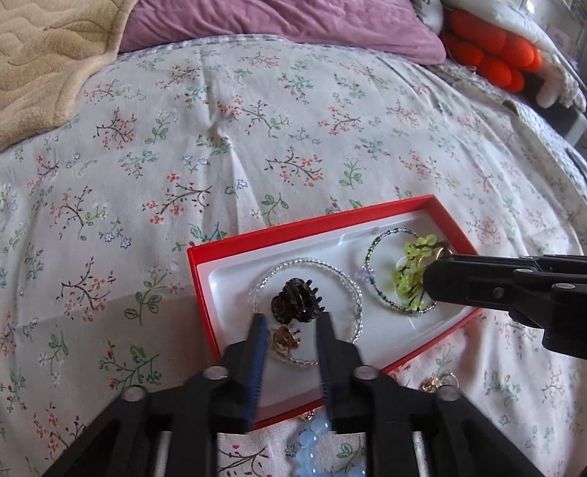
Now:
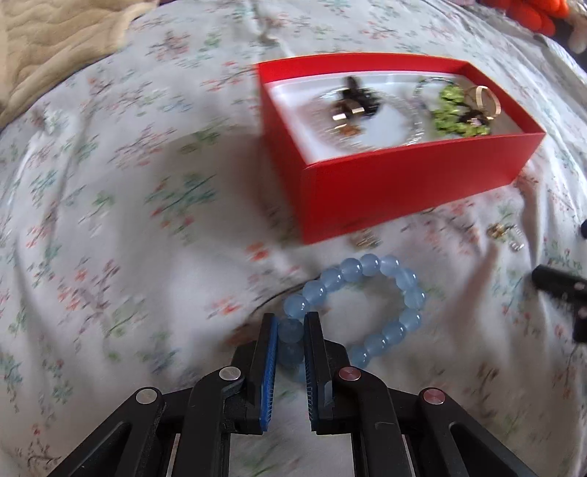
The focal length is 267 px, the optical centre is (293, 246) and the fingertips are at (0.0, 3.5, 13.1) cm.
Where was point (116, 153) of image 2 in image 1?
[62, 289]
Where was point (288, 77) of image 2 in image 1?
[225, 255]
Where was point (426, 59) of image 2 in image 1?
[385, 207]
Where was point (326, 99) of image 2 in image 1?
[263, 288]
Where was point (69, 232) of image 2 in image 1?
[31, 368]
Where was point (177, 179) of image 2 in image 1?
[124, 350]
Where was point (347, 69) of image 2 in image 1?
[293, 237]
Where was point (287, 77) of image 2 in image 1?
[223, 256]
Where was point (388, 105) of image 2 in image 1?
[332, 282]
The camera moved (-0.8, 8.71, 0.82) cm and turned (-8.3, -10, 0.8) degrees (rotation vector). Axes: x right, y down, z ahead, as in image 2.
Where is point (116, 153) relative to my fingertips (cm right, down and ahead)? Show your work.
Same point in image 1: (62, 289)
Lens distortion: too large to triangulate
Depth by eye ≈ 17.1 cm
Right of the camera ≈ -14.4 cm
Down from the camera ≈ -7.5 cm
From the fingertips = (right, down, depth) − fingertips = (-14.4, -7.5, 17.1) − (0.0, 3.5, 13.1) = (-14.4, -11.0, 4.0) cm
Between the fingers? no
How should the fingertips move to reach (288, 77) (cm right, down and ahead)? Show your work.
Same point in image 1: (225, 255)
Lens distortion: too large to triangulate
Depth by eye ≈ 13.7 cm
Right of the camera ≈ -0.3 cm
Down from the camera ≈ -10.2 cm
From the fingertips = (right, down, depth) − fingertips = (-0.3, -10.2, 13.7) − (0.0, 3.5, 13.1) = (-0.3, -13.7, 0.6) cm
Between the fingers? no
